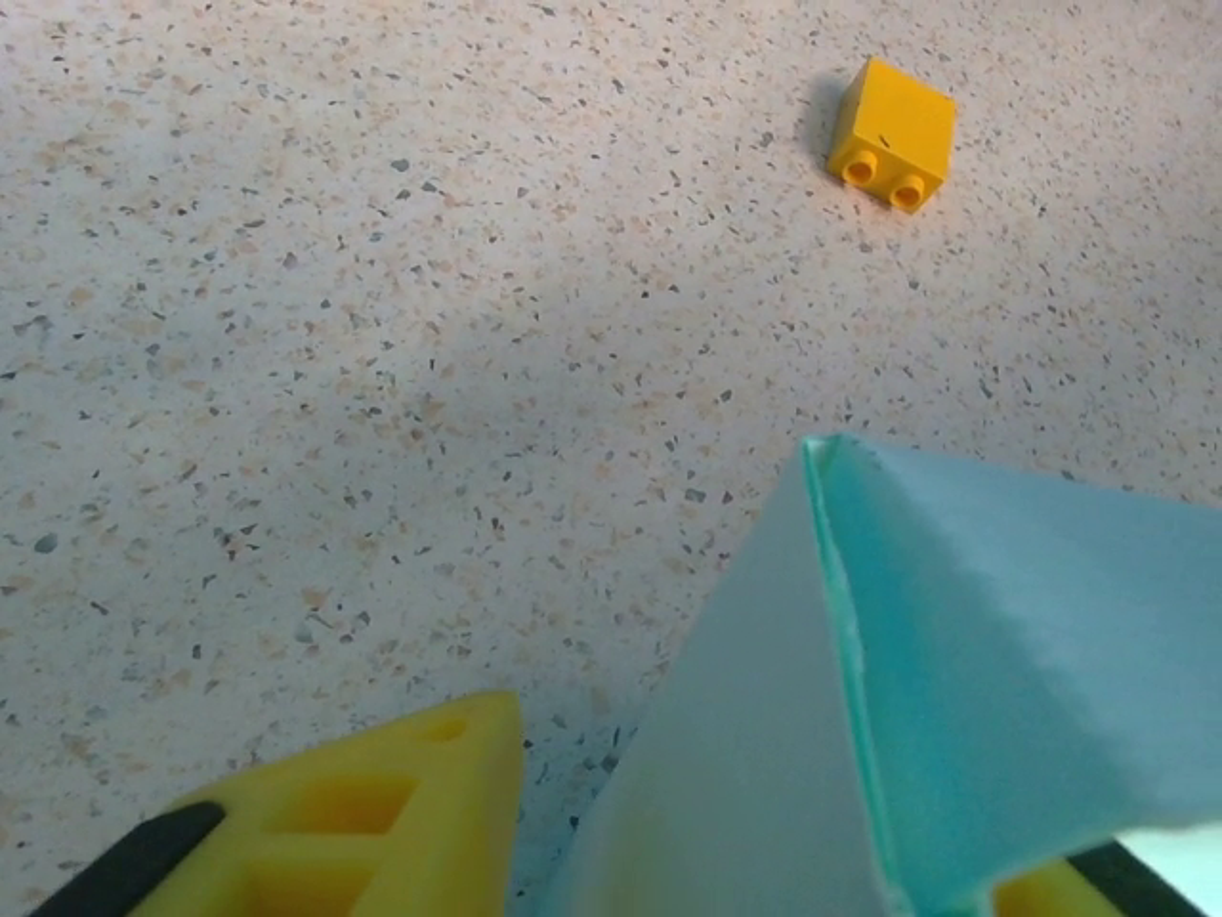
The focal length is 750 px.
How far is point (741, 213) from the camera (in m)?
0.206
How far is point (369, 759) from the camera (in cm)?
7.2
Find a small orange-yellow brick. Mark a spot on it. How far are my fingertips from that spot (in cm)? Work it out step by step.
Where the fingertips would meet: at (621, 730), depth ~ 9.3 cm
Small orange-yellow brick: at (890, 134), depth ~ 21.4 cm
Ahead = object depth - fingertip depth = 21.4 - 9.3 = 12.1 cm
Right of the fingertips ~ 8.0 cm
Down from the fingertips ~ -12.8 cm
Straight-line distance = sqrt(ahead**2 + right**2 + down**2) = sqrt(12.1**2 + 8.0**2 + (-12.8)**2) = 19.3 cm
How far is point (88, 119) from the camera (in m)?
0.159
